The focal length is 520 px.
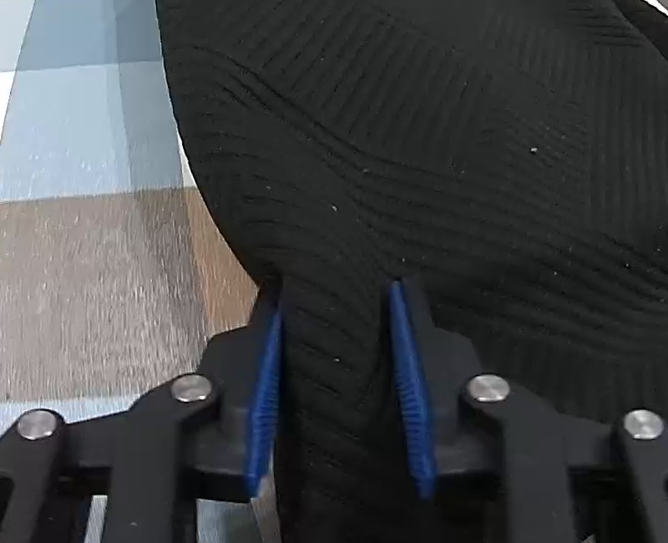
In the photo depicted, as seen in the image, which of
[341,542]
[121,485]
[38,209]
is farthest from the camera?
[38,209]

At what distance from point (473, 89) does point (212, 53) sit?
0.319 ft

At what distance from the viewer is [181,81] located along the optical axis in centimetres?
15.6

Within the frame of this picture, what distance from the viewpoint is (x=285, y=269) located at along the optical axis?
0.127 m

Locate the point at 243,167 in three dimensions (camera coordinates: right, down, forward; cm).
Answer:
(-2.6, -2.9, 14.2)

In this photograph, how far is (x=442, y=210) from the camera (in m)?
0.153

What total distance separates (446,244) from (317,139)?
0.167 feet

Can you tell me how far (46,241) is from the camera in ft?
0.480

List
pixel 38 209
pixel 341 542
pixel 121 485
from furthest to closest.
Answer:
pixel 38 209 > pixel 341 542 > pixel 121 485

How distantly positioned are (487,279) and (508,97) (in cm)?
8.1

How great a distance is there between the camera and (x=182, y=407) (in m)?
0.078

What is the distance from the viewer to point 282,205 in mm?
137

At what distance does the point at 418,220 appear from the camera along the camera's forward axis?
0.493 ft

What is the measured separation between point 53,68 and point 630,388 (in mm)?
250

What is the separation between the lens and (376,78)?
170 millimetres

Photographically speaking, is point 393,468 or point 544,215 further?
point 544,215

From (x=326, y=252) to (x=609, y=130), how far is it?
0.481 ft

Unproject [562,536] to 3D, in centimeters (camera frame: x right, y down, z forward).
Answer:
(2.7, 3.4, 5.3)

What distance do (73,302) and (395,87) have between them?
5.05 inches

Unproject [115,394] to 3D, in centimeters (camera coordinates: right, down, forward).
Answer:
(-5.9, 3.6, 13.0)

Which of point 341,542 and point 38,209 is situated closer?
point 341,542

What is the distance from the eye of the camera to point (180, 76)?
156mm

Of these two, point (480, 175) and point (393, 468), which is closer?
point (393, 468)
